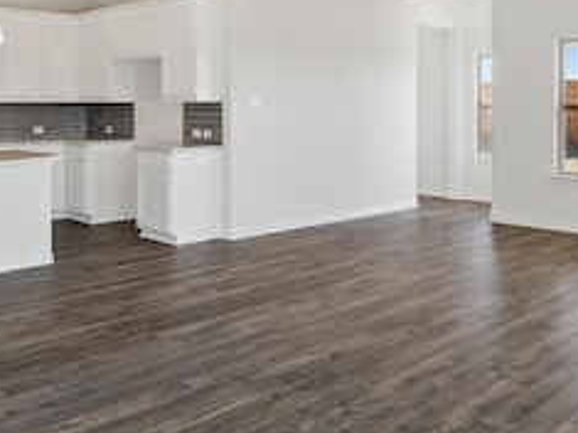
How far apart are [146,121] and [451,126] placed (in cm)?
456

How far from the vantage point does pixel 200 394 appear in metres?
3.61

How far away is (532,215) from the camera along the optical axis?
8.14 meters

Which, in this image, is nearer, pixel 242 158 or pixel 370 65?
pixel 242 158

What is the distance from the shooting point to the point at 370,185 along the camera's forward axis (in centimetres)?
879

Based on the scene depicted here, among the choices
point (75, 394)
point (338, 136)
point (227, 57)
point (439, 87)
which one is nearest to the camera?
point (75, 394)

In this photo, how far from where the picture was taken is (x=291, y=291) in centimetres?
546

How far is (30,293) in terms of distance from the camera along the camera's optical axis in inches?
208

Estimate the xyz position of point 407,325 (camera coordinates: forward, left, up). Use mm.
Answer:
(4709, -741, -664)

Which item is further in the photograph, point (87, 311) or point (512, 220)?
point (512, 220)

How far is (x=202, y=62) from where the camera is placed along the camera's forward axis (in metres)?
6.89

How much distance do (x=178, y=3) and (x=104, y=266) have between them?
2756 mm

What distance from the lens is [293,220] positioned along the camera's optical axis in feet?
25.9

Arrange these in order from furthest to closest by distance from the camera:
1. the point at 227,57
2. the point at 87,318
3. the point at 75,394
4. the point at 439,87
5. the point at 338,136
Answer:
the point at 439,87
the point at 338,136
the point at 227,57
the point at 87,318
the point at 75,394

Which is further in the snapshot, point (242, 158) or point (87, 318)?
point (242, 158)

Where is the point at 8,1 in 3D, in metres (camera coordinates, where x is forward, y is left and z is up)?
(8.08, 3.41, 2.61)

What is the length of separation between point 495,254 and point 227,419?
4.11 meters

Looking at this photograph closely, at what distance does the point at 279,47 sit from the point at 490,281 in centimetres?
330

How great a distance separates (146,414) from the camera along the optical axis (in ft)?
11.1

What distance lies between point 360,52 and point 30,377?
5877mm

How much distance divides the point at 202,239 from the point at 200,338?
9.39ft

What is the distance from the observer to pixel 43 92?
8191mm

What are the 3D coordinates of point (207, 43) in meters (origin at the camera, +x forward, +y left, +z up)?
(6.91, 0.83, 1.77)
